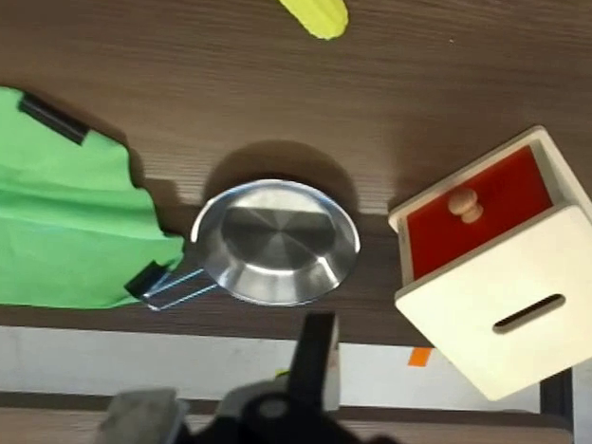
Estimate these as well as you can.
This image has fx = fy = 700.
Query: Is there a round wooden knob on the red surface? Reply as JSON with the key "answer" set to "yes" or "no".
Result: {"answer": "yes"}
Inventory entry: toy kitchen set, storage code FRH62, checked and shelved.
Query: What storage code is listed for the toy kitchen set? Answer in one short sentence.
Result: The storage code is FRH62.
Query: distance from camera to the red drawer at (492, 215)? (in inches)
Result: 18.6 inches
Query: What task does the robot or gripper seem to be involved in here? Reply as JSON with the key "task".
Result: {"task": "manipulating household objects on a tabletop"}
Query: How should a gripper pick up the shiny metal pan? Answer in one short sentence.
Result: Grip it firmly by its handle and keep it level.
Query: How much distance separates the camera from the point at (563, 323)? (in inches)
Result: 18.6 inches
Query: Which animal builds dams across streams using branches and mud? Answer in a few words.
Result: The beaver
